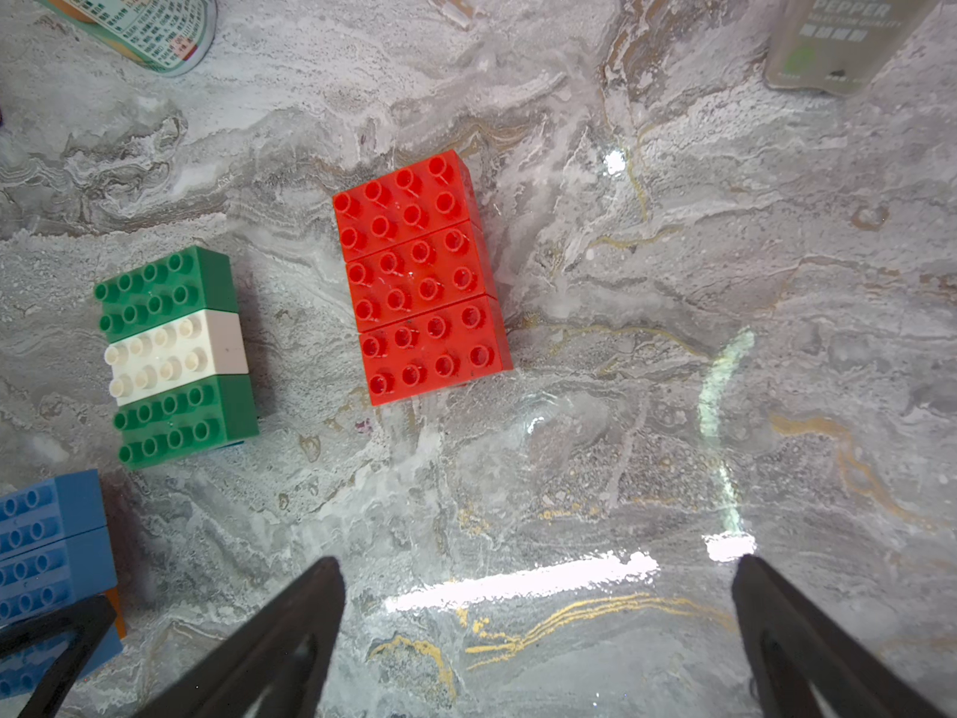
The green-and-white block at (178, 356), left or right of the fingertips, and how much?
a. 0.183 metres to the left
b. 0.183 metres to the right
a
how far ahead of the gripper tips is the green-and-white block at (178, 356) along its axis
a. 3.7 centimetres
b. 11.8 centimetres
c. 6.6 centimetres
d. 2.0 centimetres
b
